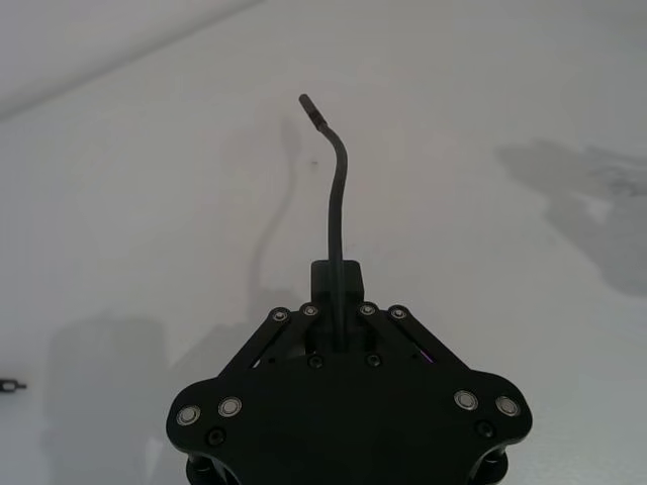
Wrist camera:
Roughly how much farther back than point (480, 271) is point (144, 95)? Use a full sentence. Subtracting the depth of point (480, 271) from that of point (144, 95) gives 12.9 centimetres.
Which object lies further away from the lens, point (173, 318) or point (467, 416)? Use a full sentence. Between point (173, 318) and point (467, 416), the greater distance from the camera belongs to point (173, 318).
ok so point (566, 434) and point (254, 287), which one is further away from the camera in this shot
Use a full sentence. Between point (566, 434) and point (254, 287), the object deeper in the scene is point (254, 287).
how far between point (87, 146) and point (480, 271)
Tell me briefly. Straight-line distance, point (87, 146) to point (480, 271): 34.1 centimetres.
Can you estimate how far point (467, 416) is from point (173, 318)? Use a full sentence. From point (173, 318) to point (467, 416) it is 22.5 centimetres.
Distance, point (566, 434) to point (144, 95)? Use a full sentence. The segment joining point (566, 434) and point (144, 95) has a length of 42.2 centimetres.
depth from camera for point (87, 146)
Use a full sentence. The estimated depth of point (87, 146) from the camera is 35.1 centimetres.
